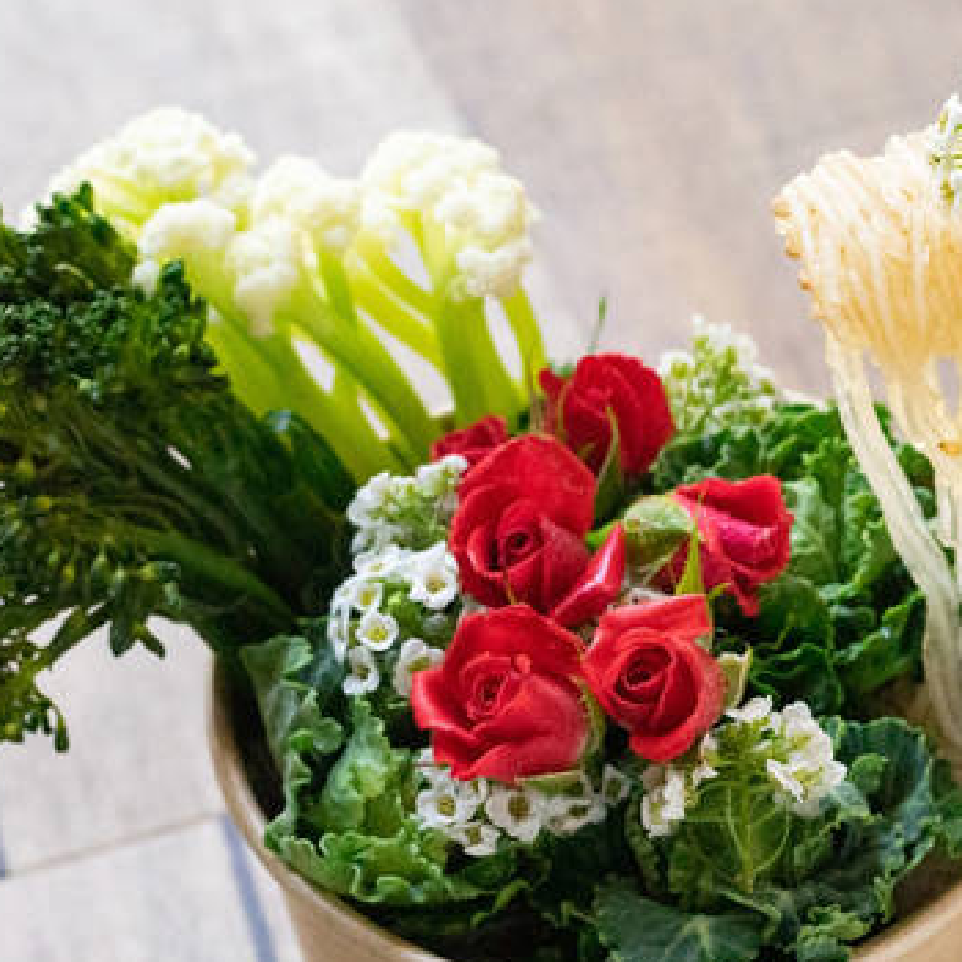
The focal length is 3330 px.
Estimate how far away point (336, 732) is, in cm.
44.8
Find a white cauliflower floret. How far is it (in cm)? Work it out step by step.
Position in the image: (160, 166)
Opposite edges: (50, 182), (251, 155)
Apparent size = √((251 - 50)² + (182 - 155)²) = 203 px
Actual size ≈ 2.9 cm
Depth = focal length × actual size / apparent size = 3330 × 2.9 / 203 = 47.6 cm
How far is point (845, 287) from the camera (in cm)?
44.2
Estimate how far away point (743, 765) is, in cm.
43.2
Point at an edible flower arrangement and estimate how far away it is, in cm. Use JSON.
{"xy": [424, 564], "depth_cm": 45.0}
